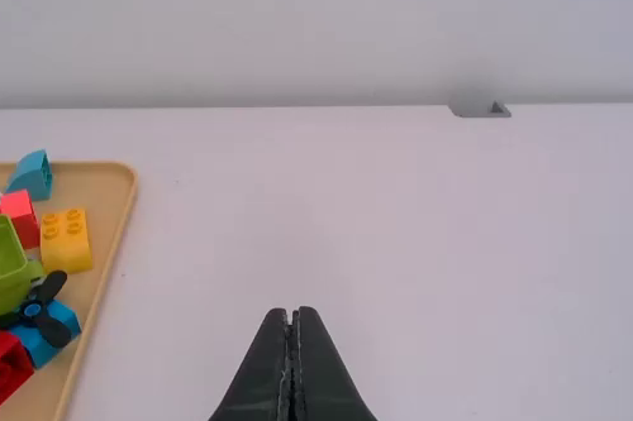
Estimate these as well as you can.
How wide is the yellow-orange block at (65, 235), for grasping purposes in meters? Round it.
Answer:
About 0.03 metres
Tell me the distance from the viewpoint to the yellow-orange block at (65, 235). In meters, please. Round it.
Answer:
About 0.35 metres
